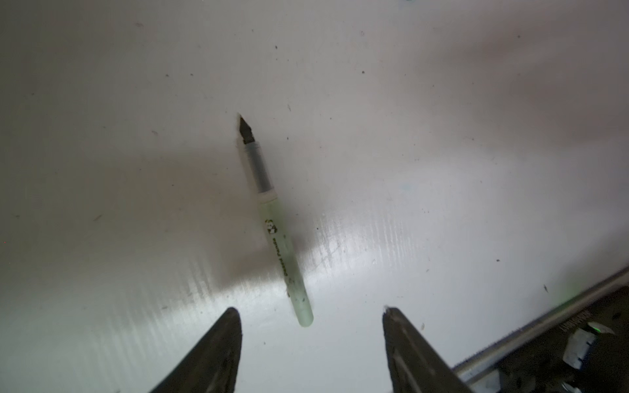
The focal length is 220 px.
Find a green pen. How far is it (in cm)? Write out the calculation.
Location: (272, 215)
Endpoints: (242, 118), (305, 326)
Size in pixels = √((305 − 242)² + (326 − 118)²) = 217 px
Real size ≈ 13.0 cm
Distance = focal length × real size ÷ size in pixels = 220 × 13.0 ÷ 217 = 13.2 cm
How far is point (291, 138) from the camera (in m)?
0.132
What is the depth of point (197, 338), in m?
0.130
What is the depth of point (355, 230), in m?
0.150
